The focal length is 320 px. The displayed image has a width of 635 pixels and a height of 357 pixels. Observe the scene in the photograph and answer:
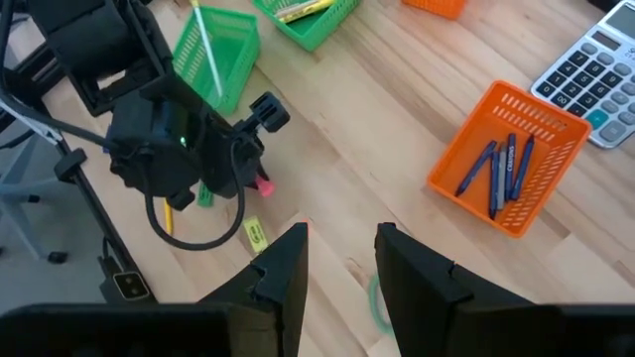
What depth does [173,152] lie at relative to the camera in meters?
0.256

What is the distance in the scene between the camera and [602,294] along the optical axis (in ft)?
1.165

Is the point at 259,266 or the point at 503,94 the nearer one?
the point at 259,266

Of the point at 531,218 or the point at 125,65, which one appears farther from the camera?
the point at 531,218

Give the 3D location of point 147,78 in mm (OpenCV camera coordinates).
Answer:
(-140, -86, 268)

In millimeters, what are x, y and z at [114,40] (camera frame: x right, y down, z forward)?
(-158, -111, 251)

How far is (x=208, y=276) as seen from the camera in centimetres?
45.1

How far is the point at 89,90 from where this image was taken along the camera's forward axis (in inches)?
10.73

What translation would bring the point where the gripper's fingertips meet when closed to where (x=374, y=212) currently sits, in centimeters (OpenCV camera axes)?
(6.8, 2.3, 31.6)

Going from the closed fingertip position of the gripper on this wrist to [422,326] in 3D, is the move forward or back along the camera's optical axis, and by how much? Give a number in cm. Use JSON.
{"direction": "back", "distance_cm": 3.7}

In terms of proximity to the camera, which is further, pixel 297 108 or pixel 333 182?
pixel 297 108

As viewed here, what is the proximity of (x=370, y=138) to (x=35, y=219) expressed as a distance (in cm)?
183.5

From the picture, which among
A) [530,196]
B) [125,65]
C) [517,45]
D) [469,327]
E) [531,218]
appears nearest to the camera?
[469,327]

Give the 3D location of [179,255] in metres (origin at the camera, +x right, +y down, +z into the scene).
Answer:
(-0.198, 0.108, 0.468)

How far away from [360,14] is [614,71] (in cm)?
33.7

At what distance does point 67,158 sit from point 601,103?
781 millimetres

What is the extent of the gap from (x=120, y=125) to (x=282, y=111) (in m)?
0.170

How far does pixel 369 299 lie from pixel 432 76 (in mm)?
315

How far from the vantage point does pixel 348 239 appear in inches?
16.70

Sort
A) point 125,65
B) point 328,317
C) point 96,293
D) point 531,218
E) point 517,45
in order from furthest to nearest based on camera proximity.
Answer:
point 96,293
point 517,45
point 328,317
point 531,218
point 125,65

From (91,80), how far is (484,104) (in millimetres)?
409

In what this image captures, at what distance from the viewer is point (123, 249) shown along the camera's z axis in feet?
1.606

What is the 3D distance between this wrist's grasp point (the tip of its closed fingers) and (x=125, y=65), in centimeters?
26.2

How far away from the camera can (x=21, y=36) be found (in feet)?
2.087

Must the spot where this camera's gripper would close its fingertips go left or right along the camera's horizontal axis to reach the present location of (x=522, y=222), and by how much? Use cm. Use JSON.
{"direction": "right", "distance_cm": 21.1}

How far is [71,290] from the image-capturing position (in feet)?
4.677

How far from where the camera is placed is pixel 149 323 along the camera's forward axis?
0.035 metres
